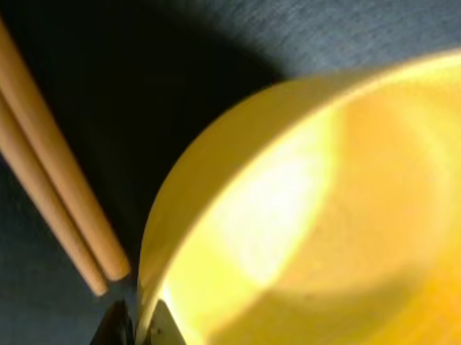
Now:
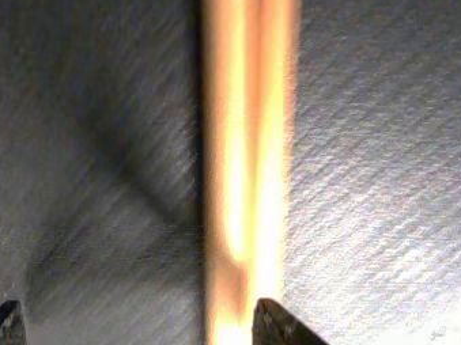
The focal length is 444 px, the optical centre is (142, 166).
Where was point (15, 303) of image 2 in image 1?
on the gripper
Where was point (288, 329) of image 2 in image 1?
on the gripper
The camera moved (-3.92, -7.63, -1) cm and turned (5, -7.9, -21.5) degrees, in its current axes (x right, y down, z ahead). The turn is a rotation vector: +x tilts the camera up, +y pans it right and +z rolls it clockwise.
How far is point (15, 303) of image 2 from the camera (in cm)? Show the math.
Match in image 1: it moves with the camera, so can't triangulate
Depth by eye ~ 9.1 cm
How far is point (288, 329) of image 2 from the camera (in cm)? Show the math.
Match in image 1: it moves with the camera, so can't triangulate
Depth by eye ~ 7.7 cm
